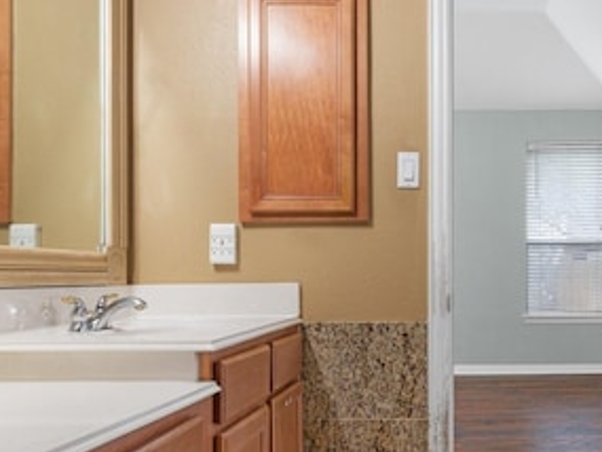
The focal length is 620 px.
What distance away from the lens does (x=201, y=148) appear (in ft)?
7.16

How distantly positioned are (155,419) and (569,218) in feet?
16.5

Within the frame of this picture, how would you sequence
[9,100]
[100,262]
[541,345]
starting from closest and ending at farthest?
[9,100], [100,262], [541,345]

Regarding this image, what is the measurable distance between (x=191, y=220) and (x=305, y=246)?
382mm

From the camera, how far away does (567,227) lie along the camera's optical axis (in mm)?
5339

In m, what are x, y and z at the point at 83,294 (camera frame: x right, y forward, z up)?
(-0.60, 1.97, -0.21)

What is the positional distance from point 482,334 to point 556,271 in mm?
911

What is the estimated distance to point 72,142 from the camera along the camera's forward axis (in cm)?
197

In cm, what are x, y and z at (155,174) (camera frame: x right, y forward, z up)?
(-45, 221, 16)

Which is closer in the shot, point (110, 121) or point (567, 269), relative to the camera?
point (110, 121)

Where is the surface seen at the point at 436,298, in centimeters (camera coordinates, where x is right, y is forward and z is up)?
(44, 195, -24)

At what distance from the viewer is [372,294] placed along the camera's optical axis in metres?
2.01

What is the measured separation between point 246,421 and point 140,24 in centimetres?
140

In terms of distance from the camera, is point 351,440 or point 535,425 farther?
point 535,425

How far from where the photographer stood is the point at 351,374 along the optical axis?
1983mm

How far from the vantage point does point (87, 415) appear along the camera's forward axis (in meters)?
1.03

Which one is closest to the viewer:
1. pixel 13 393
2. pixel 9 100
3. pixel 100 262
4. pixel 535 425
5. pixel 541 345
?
pixel 13 393

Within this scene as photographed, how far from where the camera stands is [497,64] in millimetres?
5084

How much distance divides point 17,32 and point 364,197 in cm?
99

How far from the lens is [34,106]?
1.82 meters

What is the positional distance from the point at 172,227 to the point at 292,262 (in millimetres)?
412

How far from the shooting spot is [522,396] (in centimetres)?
455

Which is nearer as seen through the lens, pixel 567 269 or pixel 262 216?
pixel 262 216
